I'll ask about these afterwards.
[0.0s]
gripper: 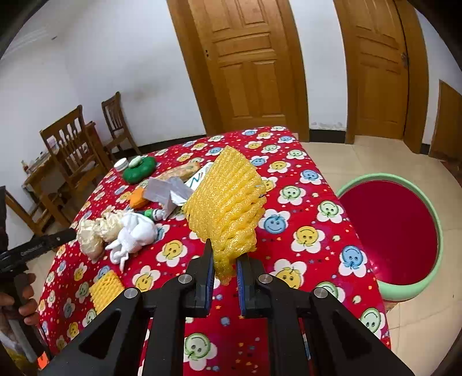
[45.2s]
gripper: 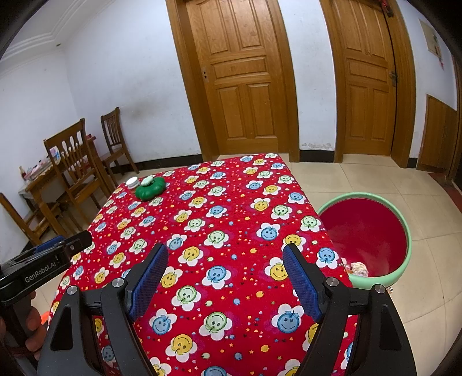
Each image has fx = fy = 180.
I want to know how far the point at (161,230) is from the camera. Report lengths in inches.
13.1 inches
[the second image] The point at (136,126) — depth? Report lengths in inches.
69.8 inches
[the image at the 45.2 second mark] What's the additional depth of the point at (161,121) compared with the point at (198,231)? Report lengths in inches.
53.7 inches
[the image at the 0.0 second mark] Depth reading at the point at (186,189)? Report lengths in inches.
9.1 inches
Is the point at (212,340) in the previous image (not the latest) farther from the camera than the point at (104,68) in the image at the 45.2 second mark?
no
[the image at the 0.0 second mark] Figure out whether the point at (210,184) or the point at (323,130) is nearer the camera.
the point at (210,184)
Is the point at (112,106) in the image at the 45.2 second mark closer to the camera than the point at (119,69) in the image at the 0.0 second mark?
no
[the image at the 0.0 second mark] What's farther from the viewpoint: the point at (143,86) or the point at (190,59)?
the point at (143,86)
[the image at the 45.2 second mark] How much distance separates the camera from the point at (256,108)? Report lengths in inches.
62.0 inches
